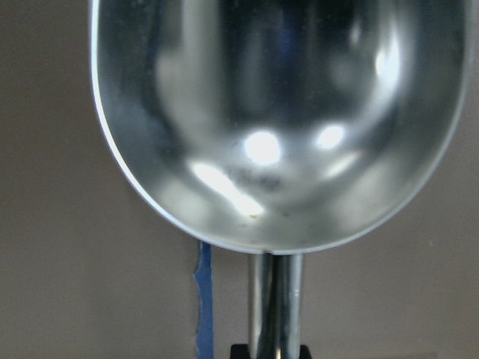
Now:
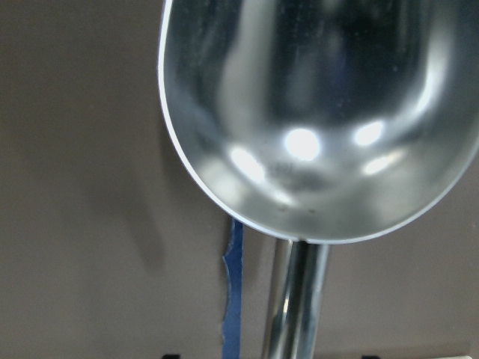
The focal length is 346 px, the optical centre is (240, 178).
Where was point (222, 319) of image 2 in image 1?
[195, 333]
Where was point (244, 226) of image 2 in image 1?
[211, 246]
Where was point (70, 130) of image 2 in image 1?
[45, 160]
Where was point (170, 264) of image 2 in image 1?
[143, 281]
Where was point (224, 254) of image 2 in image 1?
[195, 272]
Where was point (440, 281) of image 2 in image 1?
[403, 295]
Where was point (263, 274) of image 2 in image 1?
[232, 289]
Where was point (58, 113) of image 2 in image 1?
[34, 145]
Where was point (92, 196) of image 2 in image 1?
[67, 220]
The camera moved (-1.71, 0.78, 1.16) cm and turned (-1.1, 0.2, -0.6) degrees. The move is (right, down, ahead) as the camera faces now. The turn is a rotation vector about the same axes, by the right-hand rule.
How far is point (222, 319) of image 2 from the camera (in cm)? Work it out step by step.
Same point in image 1: (195, 333)
Lens distortion: small
Corrected for the turn = (195, 333) rotated by (1.1, -0.2, 0.6) degrees = (193, 325)
Parallax in x = 193 - 222 = -29 px
Pixels from centre = 193 - 240 = -47 px
Depth = (focal length × move right - pixels from centre × move ahead) / parallax = (346 × (-1.71) - (-47) × 1.16) / (-29) = (-591.66 - (-54.52)) / (-29) = -537.14 / (-29) = 18.5 cm
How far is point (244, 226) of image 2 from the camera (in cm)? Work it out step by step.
Same point in image 1: (211, 246)
Lens distortion: small
Corrected for the turn = (211, 246) rotated by (1.1, -0.2, 0.6) degrees = (209, 239)
Parallax in x = 209 - 244 = -35 px
Pixels from centre = 209 - 240 = -31 px
Depth = (focal length × move right - pixels from centre × move ahead) / parallax = (346 × (-1.71) - (-31) × 1.16) / (-35) = (-591.66 - (-35.96)) / (-35) = -555.7 / (-35) = 15.9 cm
